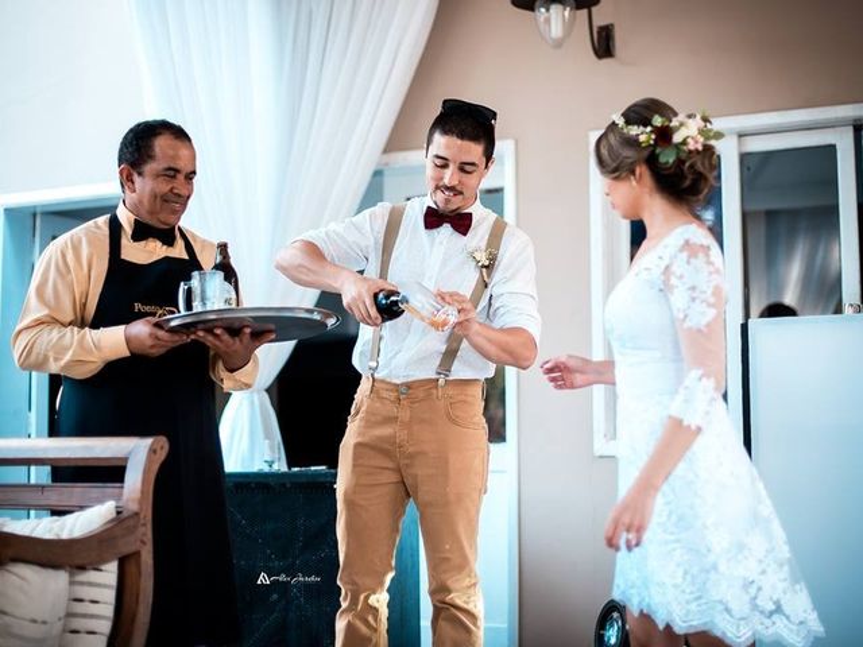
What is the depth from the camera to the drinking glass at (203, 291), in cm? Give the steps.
Edge pixels: (178, 291), (235, 291)
Physical size across the line of sight ≈ 14.0 cm
Size in the image = 235 - 178 = 57 px
Focal length ≈ 1010 px
Depth = focal length · physical size / size in the image = 1010 · 14.0 / 57 = 248.1 cm
